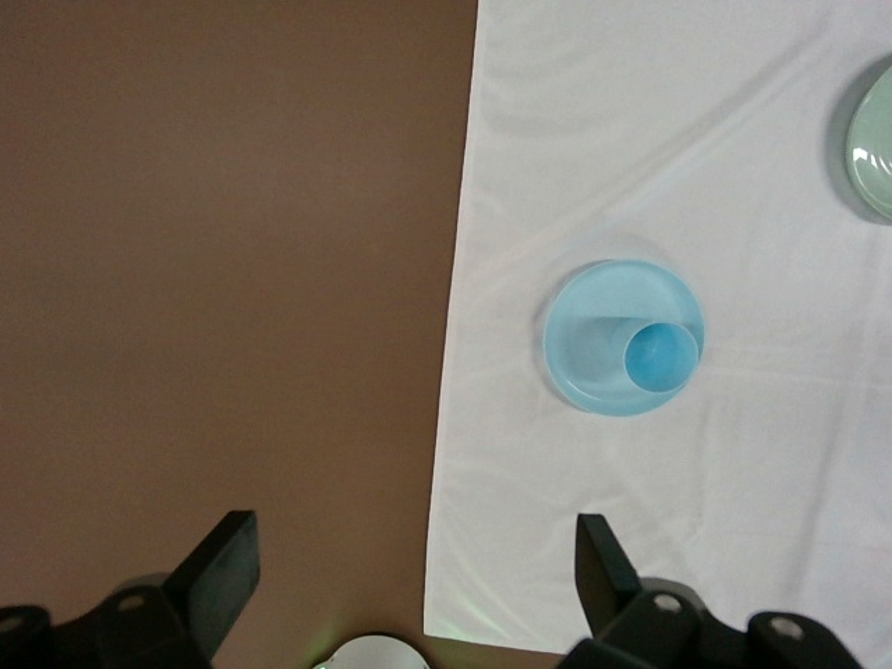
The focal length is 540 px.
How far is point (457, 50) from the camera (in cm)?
58.2
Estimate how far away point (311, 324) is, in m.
0.65
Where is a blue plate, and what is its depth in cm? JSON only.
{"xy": [615, 289], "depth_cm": 62.4}
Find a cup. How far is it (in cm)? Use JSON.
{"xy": [651, 354], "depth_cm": 59.1}
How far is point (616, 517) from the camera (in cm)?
68.4
